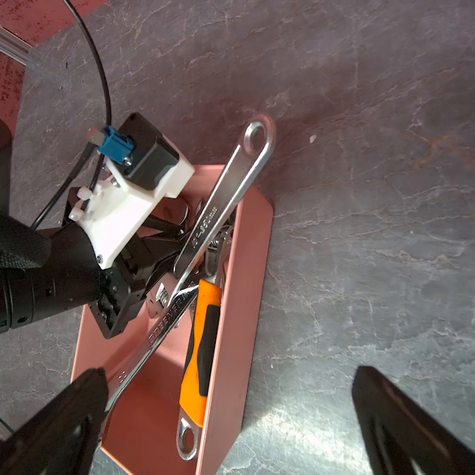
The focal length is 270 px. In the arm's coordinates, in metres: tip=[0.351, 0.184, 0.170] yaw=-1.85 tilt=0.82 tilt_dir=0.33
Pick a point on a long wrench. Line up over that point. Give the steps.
Long wrench: pixel (242, 169)
Where the gripper would land: (324, 327)
Error right in the picture ~ -0.026 m
Error up in the picture ~ 0.104 m
Picture right, in the arm's axes = (cos(yaw), sin(yaw)) = (cos(-1.85), sin(-1.85)) = (-0.276, -0.961)
Picture up, in the arm's axes = (-sin(yaw), cos(yaw)) = (0.961, -0.276)
Move = error right * picture right + error up * picture up = -0.026 * (-0.276, -0.961) + 0.104 * (0.961, -0.276) = (0.107, -0.004) m
Target = tip + move = (0.351, 0.184) + (0.107, -0.004) = (0.458, 0.180) m
Length of the move = sqrt(0.107**2 + (-0.004)**2) = 0.107 m
Lined up to begin with (within 0.02 m)? 0.107 >= 0.02, so no
